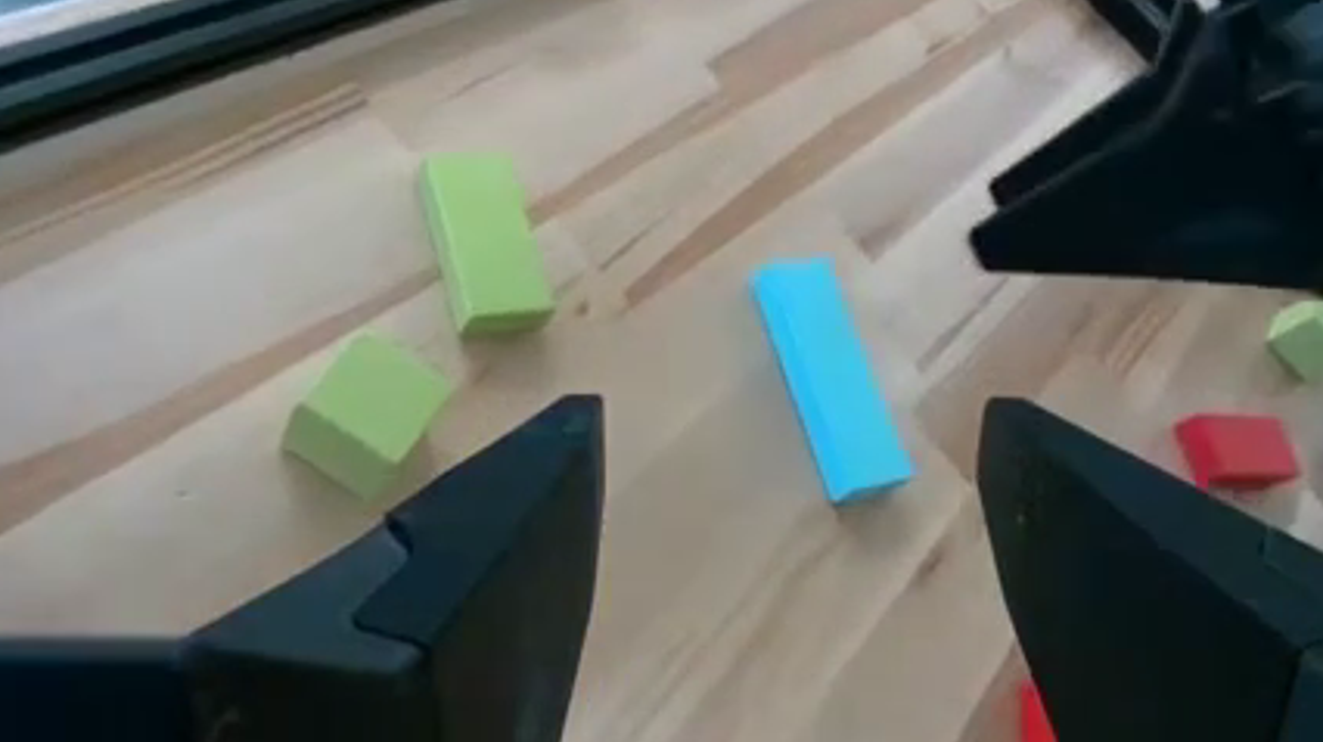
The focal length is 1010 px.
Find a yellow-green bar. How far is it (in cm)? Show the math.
Pixel: (486, 243)
Opposite edges: (437, 254), (533, 227)
Apparent span = √((533 − 437)² + (254 − 227)²) = 100 px
Physical span ≈ 3.2 cm
Depth = focal length × physical span ÷ apparent span = 1010 × 3.2 ÷ 100 = 32.3 cm
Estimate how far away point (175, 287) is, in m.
0.282
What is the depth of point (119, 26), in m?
0.295
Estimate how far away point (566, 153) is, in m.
0.376
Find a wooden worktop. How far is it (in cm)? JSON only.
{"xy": [156, 296], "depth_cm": 27.8}
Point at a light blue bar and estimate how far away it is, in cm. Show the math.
Pixel: (833, 380)
Opposite edges: (787, 258), (873, 491)
Apparent span = √((873 − 787)² + (491 − 258)²) = 248 px
Physical span ≈ 9.2 cm
Depth = focal length × physical span ÷ apparent span = 1010 × 9.2 ÷ 248 = 37.5 cm
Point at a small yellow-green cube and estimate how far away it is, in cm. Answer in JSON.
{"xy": [1318, 339], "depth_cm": 53.0}
